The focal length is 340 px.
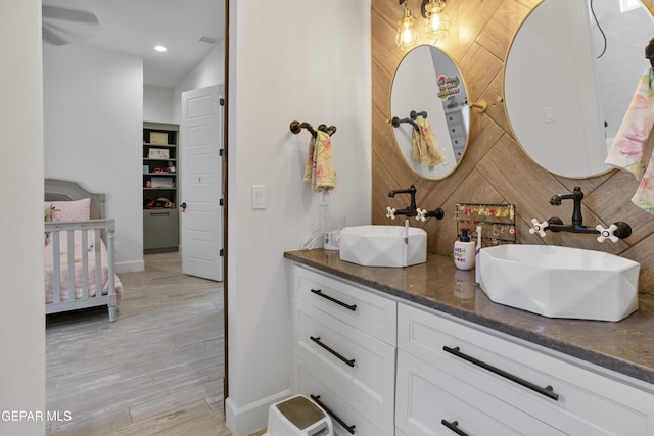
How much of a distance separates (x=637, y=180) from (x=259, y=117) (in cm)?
148

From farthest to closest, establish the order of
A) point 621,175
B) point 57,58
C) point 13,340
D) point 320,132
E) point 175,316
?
point 57,58 → point 175,316 → point 320,132 → point 621,175 → point 13,340

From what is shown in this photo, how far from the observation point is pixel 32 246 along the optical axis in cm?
76

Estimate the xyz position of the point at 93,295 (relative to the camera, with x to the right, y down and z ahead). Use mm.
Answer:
(-2116, 704, 3098)

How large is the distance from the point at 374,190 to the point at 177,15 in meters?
3.40

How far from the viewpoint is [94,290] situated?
3.10 meters

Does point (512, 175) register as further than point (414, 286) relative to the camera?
Yes

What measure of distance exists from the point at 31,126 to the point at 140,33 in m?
4.47

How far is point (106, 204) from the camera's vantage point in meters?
4.80

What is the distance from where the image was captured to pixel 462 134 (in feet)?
5.27

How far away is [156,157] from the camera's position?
630 cm

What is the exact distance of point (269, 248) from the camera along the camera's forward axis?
1739 mm

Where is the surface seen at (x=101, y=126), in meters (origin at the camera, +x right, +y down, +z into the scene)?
(-3.11, -1.27, 4.72)

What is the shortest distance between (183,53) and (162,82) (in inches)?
57.8

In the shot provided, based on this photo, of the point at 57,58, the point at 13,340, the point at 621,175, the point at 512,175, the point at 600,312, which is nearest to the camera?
the point at 13,340

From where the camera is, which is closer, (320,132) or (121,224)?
(320,132)

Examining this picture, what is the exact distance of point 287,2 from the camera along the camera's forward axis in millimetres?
1753

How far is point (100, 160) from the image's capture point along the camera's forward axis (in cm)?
474

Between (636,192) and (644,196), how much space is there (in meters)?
0.08

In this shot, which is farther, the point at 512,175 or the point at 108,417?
the point at 108,417

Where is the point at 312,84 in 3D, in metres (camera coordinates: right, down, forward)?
(-0.08, -0.73, 1.86)

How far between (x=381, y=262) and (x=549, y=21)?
1116 millimetres

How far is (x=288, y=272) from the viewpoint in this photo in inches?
71.4
